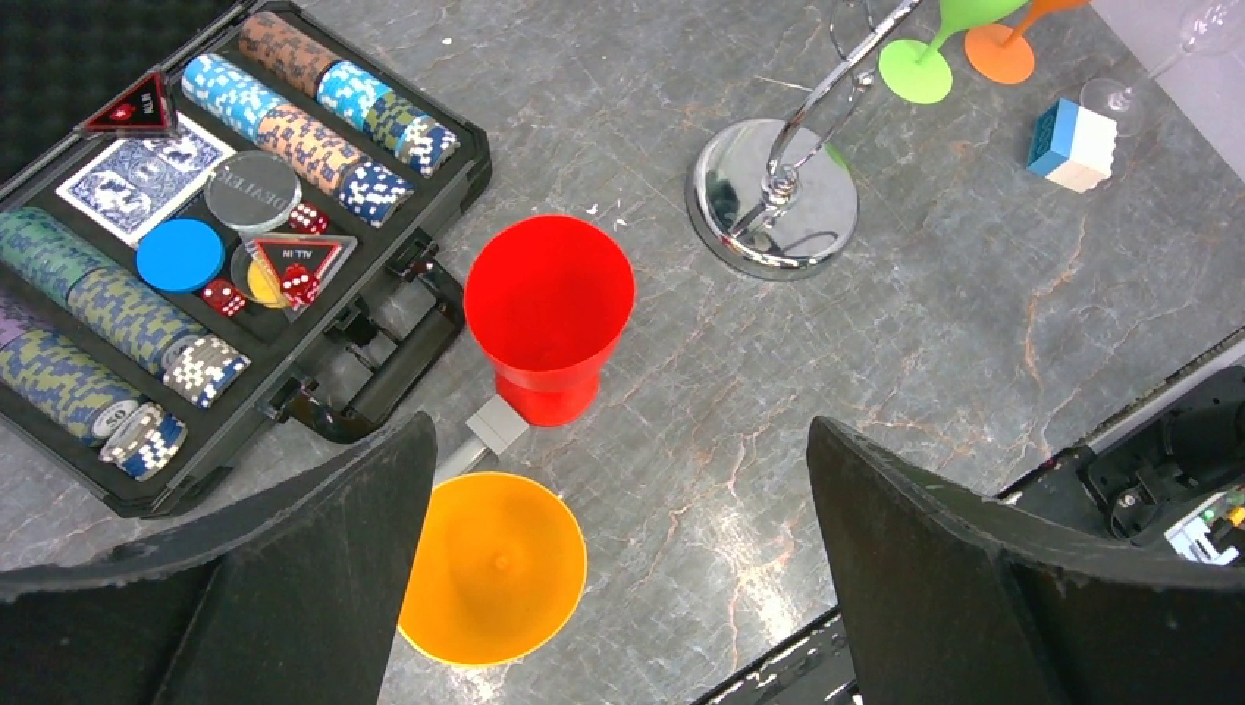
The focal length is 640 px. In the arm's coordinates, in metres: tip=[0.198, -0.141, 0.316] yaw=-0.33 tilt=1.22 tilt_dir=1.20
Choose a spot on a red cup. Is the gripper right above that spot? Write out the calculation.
Red cup: pixel (551, 279)
Spot straight below the gripper: (578, 526)
Gap right in the picture ≈ -0.023 m
Gap up in the picture ≈ 0.123 m
Picture right, in the arm's axes = (cos(yaw), sin(yaw)) = (cos(-0.33), sin(-0.33)) = (0.946, -0.324)
Picture up, in the arm's axes = (-sin(yaw), cos(yaw)) = (0.324, 0.946)
Move = gap right × picture right + gap up × picture up = -0.023 × (0.946, -0.324) + 0.123 × (0.324, 0.946) = (0.018, 0.124) m
Target = tip + move = (0.198, -0.141) + (0.018, 0.124) = (0.216, -0.017) m
Distance to move = √(0.018² + 0.124²) = 0.125 m
Lined up (within 0.02 m)? 0.125 ≥ 0.02, so no
